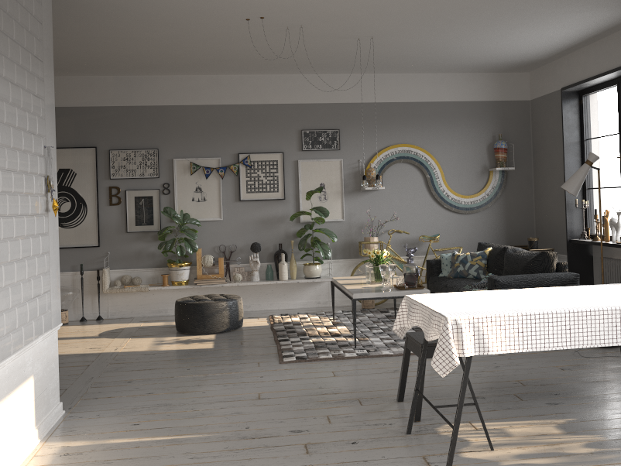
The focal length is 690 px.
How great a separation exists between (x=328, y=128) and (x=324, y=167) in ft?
1.70

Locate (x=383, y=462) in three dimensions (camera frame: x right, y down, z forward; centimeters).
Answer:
(37, 117, 354)

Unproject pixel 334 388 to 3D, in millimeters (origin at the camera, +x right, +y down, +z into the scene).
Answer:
(176, 1110, 4973)

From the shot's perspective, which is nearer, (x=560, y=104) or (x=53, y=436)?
(x=53, y=436)

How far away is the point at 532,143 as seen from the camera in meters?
9.07

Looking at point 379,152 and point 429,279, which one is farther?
point 379,152

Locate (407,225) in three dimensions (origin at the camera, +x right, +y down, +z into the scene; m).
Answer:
(1.28, -0.10, 8.96)

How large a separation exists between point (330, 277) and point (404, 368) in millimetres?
4162

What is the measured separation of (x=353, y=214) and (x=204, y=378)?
13.0 feet

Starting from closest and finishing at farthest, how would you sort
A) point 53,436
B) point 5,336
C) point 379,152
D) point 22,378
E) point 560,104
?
point 5,336 < point 22,378 < point 53,436 < point 560,104 < point 379,152

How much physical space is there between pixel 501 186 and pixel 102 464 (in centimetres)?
670

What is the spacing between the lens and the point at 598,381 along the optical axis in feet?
15.9

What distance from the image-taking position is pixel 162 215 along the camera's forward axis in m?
8.62

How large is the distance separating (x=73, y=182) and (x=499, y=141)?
542cm

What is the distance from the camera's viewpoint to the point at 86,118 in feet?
27.8

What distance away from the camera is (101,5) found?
5.55 metres

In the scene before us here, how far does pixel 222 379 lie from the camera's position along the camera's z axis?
536cm

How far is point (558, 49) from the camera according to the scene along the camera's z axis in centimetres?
764

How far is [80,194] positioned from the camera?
8.49 m

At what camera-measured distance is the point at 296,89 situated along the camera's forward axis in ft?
28.7

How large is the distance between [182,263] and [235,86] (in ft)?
7.63

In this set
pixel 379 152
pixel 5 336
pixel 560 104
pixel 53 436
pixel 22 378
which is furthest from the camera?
pixel 379 152

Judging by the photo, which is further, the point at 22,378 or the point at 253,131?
the point at 253,131
